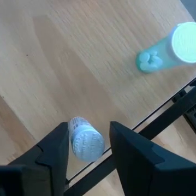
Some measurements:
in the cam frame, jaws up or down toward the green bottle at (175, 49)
Up
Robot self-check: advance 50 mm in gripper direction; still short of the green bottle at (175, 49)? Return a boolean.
False
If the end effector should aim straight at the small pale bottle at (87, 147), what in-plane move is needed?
Left by 4 mm, then down by 3 mm
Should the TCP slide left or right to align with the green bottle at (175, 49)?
Right
